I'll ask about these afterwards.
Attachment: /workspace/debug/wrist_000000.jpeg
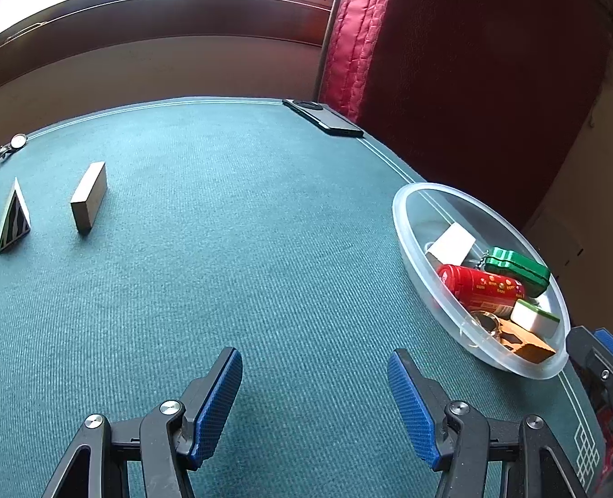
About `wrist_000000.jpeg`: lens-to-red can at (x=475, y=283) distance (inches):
7.0
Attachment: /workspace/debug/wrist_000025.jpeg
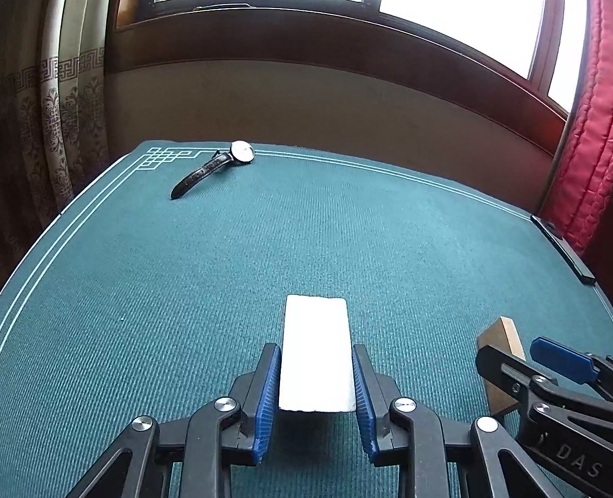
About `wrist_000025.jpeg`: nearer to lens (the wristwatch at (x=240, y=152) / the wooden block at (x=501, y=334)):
wooden block
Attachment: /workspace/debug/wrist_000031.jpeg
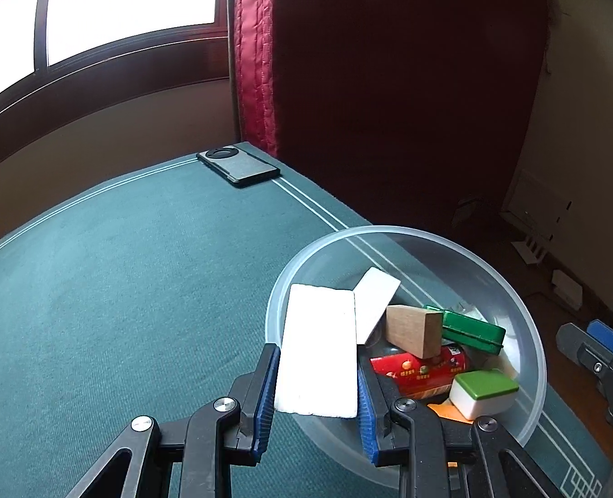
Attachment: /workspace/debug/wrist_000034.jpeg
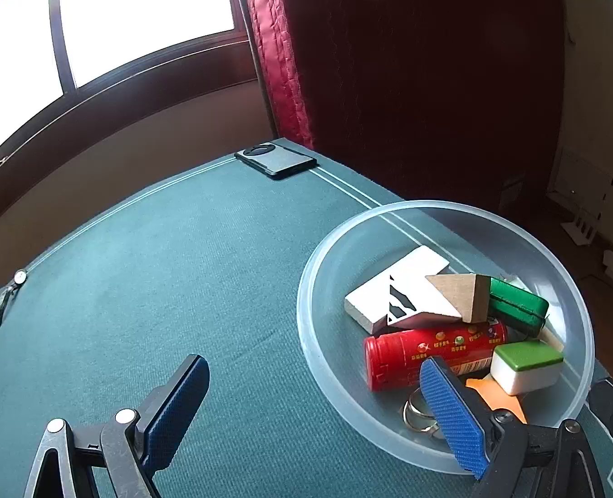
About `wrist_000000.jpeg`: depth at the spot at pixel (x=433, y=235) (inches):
10.5
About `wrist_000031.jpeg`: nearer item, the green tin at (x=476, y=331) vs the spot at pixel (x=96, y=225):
green tin at (x=476, y=331)
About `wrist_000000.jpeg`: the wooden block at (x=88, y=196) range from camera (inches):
6.1
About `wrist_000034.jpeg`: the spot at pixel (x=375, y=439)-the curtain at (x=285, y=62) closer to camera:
spot at pixel (x=375, y=439)
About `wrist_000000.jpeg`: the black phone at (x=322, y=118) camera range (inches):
17.0
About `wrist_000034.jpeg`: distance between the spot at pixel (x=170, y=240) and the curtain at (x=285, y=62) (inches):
14.0
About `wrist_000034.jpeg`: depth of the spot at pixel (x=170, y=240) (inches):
12.1
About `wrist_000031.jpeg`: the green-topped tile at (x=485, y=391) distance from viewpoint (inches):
4.9
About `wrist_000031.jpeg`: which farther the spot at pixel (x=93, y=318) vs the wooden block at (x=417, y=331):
spot at pixel (x=93, y=318)
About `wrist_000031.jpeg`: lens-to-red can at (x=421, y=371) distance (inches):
5.8
